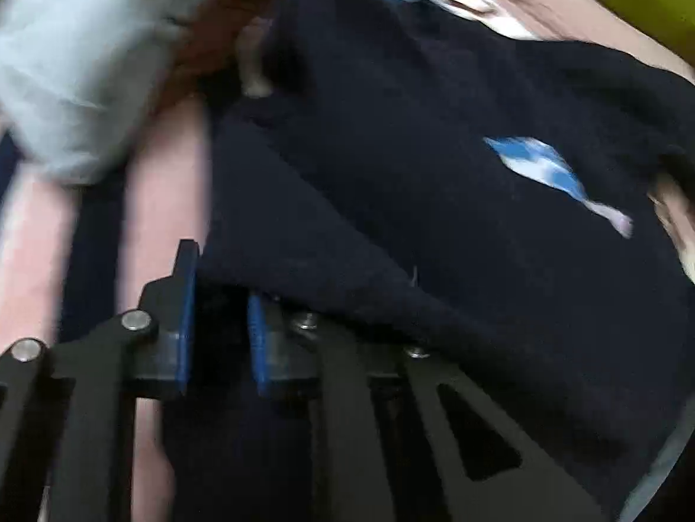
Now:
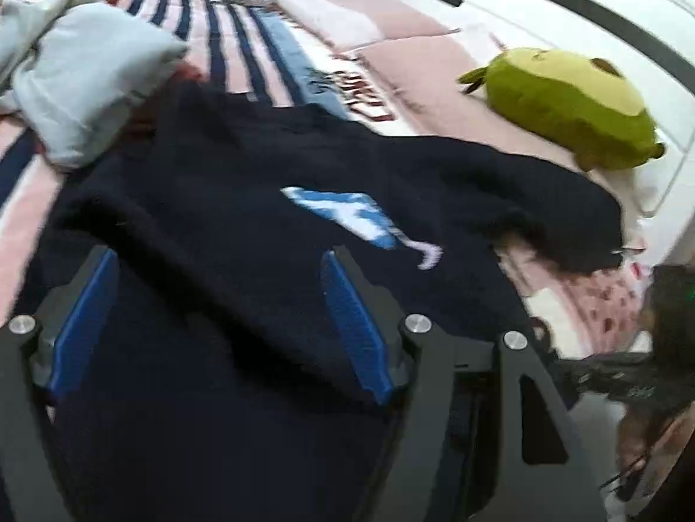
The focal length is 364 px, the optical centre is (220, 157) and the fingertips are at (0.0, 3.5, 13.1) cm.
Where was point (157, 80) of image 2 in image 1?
out of view
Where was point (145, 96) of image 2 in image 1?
[187, 21]
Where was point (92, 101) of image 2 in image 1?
[92, 51]
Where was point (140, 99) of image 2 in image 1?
[178, 29]
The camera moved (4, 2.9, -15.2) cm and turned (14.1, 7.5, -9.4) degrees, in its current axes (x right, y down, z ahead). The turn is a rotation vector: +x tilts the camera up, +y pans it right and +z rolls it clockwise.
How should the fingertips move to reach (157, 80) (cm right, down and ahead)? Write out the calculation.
Same point in image 1: out of view, so can't triangulate
Depth by eye ≈ 35.0 cm
Right of the camera ≈ -6.3 cm
Down from the camera ≈ -7.6 cm
Offset = (right, down, depth) - fingertips = (-6.3, -7.6, 35.0) - (0.0, 3.5, 13.1) = (-6.3, -11.1, 21.9) cm
Between the fingers? no
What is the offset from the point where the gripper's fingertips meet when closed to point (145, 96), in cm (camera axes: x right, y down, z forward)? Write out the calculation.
Same point in image 1: (187, 21)
Lens distortion: too large to triangulate
Depth by eye ≈ 35.2 cm
Right of the camera ≈ -7.4 cm
Down from the camera ≈ -6.0 cm
Offset = (right, down, depth) - fingertips = (-7.4, -6.0, 35.2) - (0.0, 3.5, 13.1) = (-7.4, -9.5, 22.1) cm
Between the fingers? no
